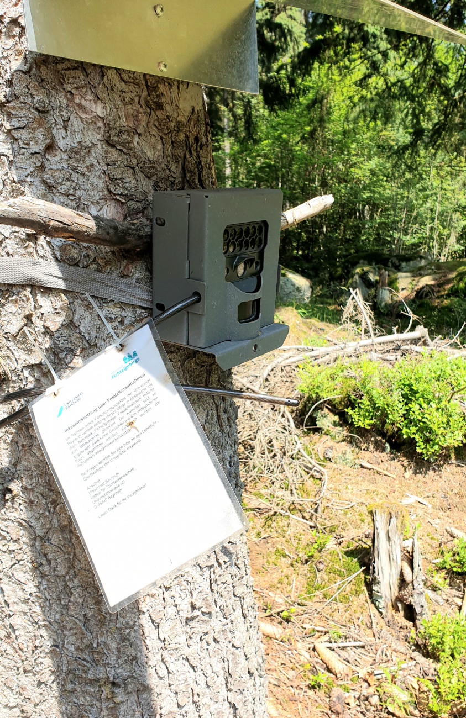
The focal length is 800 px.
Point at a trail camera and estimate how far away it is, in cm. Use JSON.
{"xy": [219, 270], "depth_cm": 76.8}
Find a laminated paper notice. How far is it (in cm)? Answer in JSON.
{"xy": [134, 468], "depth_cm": 72.3}
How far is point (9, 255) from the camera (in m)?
0.770
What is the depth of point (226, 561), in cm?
93.6
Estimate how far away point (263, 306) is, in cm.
84.7
